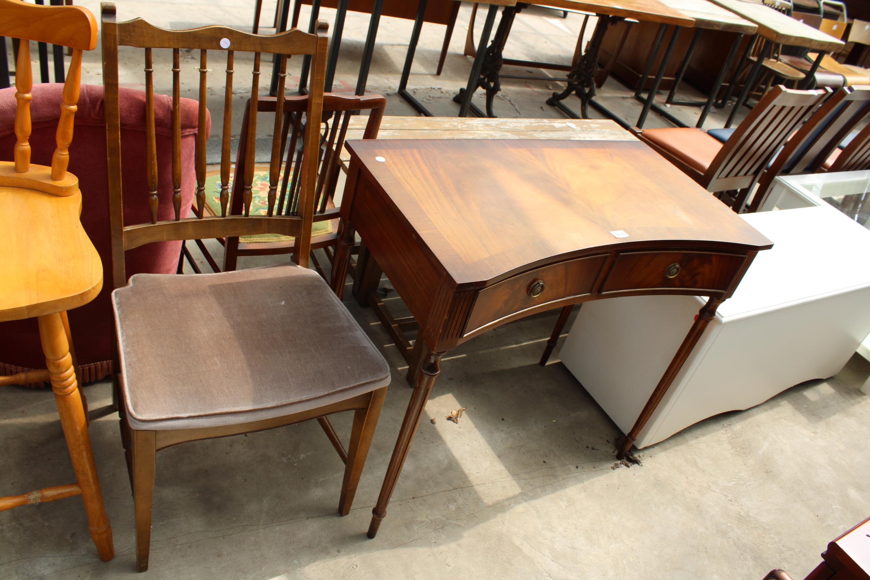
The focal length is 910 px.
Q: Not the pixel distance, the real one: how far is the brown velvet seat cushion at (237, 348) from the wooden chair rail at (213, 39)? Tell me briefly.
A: About 51 centimetres.
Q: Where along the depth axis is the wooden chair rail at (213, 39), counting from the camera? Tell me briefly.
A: Depth: 149 centimetres.
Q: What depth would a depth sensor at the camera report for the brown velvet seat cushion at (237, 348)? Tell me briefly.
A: The camera is 152 centimetres from the brown velvet seat cushion at (237, 348).
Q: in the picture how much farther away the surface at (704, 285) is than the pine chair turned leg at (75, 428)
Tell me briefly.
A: Just about 33 centimetres.
